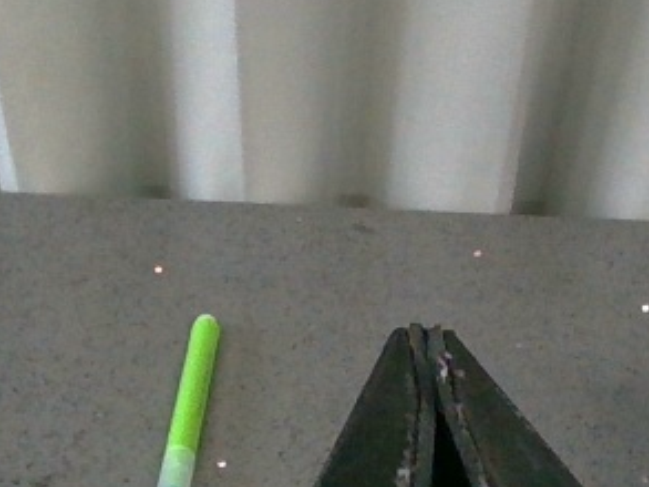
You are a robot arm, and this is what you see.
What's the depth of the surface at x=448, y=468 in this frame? 3.2in
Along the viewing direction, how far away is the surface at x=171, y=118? 24.7in
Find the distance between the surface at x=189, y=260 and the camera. 22.6in
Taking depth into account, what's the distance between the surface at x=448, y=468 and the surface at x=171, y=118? 22.5in
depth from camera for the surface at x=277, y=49 21.9in
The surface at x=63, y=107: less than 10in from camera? No
